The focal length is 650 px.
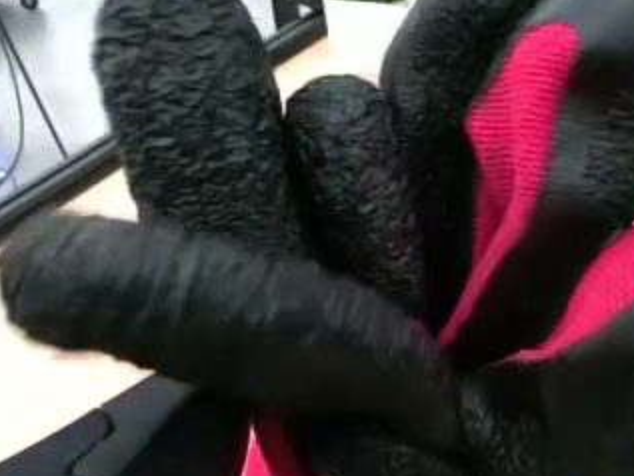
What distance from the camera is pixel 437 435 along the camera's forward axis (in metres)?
0.08

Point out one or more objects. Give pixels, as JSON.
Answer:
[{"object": "red-and-black glove", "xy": [505, 267]}]

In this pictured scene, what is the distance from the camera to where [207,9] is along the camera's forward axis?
6.9 cm

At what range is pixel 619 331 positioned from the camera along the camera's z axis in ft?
0.20

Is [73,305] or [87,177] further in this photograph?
[87,177]

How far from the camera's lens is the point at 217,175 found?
0.07m

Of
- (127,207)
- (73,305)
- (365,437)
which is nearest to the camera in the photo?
(73,305)

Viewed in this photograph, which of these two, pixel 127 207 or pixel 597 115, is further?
pixel 127 207

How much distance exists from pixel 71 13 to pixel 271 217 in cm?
320.0

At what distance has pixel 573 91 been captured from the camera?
0.06 metres

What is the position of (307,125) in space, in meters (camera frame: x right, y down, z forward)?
(-0.001, -0.014, 0.080)

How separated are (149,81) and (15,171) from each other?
2.20 meters

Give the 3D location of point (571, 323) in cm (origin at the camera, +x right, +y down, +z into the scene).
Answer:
(2.8, 0.9, 7.0)

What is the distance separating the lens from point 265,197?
0.07 m

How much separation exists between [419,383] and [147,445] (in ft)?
0.10

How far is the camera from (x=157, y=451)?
6.9cm

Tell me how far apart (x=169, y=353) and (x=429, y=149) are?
44mm

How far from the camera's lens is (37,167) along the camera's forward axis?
2062mm
